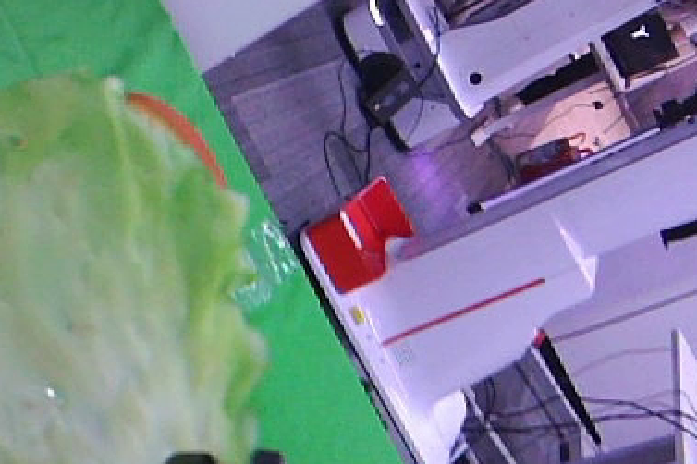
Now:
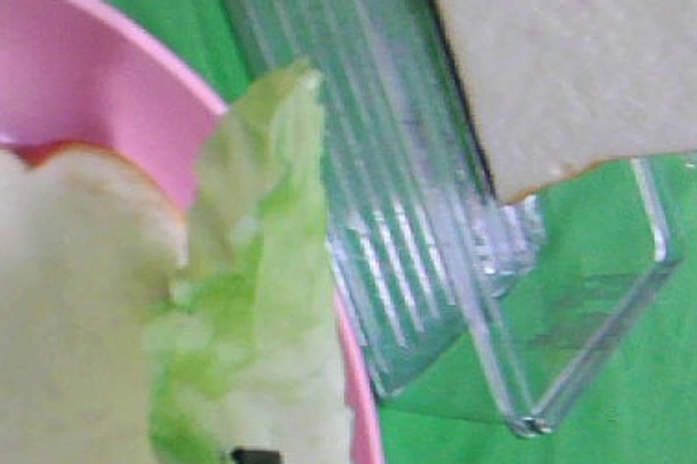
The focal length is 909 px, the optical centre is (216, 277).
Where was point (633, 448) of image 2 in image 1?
out of view
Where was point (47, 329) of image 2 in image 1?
out of view
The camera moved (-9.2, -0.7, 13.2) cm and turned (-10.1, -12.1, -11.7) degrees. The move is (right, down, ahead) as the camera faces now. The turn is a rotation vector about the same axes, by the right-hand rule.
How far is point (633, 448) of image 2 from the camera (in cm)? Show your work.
In image 1: out of view, so can't triangulate
Depth ≈ 38.6 cm
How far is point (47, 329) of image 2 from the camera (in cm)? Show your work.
In image 1: out of view, so can't triangulate
Depth ≈ 15.3 cm
